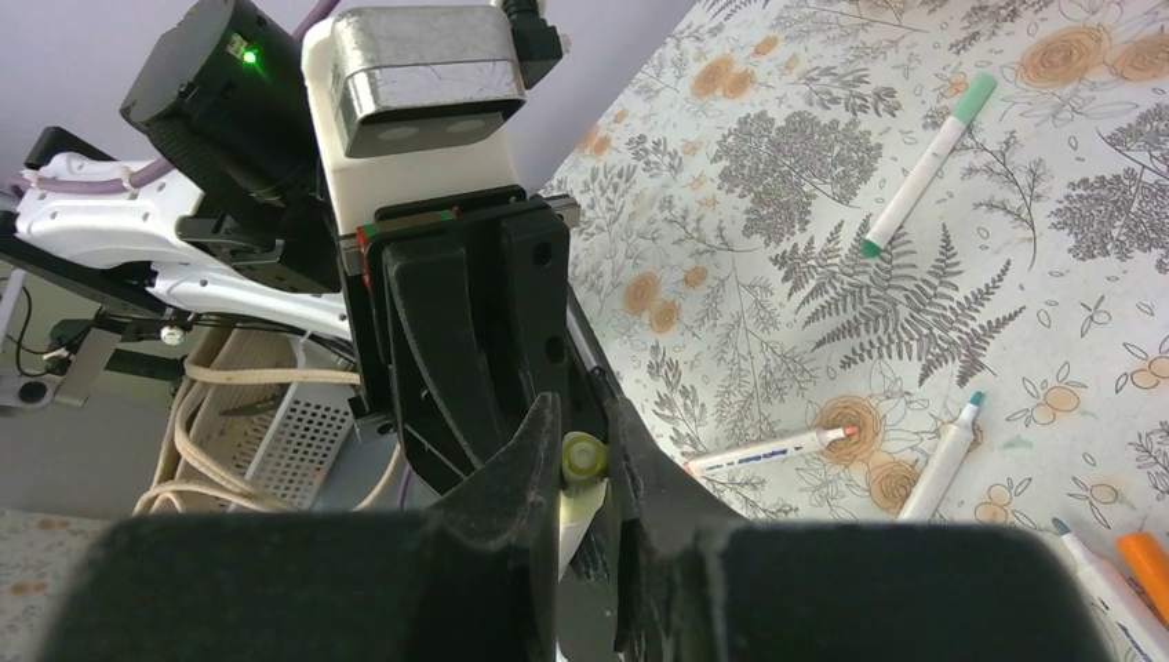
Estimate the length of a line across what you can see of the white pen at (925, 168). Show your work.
True span ~ 12.4 cm
Endpoints: (865, 256), (989, 76)
Apparent span = sqrt((989 - 865)**2 + (256 - 76)**2) = 219 px
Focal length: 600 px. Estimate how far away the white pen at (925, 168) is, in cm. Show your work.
Depth = focal length * true span / apparent span = 600 * 12.4 / 219 = 34.0 cm
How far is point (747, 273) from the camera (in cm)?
42.6
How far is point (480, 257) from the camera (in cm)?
18.7
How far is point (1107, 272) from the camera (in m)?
0.274
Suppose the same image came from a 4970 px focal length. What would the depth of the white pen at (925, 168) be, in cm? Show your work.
Depth = focal length * true span / apparent span = 4970 * 12.4 / 219 = 281.4 cm
